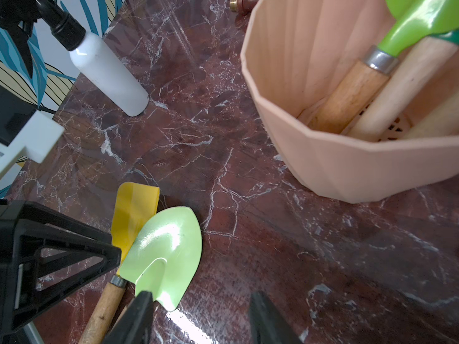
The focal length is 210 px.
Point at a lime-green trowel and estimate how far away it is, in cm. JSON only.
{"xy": [160, 263], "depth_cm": 22.5}
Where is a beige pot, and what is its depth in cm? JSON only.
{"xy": [307, 39], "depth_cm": 16.5}
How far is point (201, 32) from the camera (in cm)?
34.4
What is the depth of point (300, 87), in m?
0.19
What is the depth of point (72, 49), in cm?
25.1
